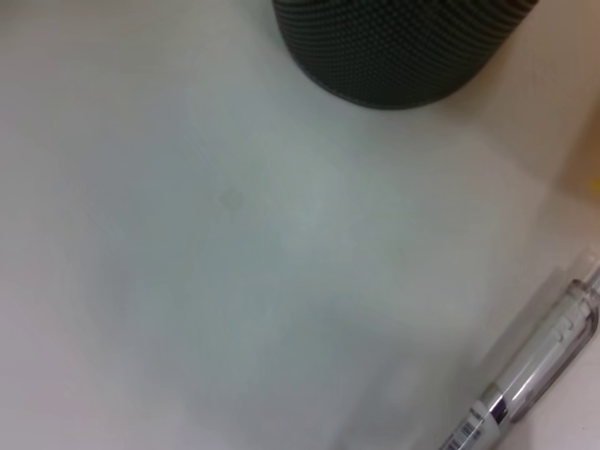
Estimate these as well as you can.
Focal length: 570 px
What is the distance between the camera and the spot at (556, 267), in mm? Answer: 186 millimetres, roughly.
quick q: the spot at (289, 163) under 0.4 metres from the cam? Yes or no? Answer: Yes.
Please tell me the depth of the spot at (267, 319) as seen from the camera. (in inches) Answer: The camera is 7.6 inches from the spot at (267, 319).
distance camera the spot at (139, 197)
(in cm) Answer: Somewhere near 19.6 centimetres.
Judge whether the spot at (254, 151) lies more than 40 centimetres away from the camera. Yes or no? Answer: No.
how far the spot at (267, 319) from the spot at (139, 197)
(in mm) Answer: I'd say 61 millimetres.
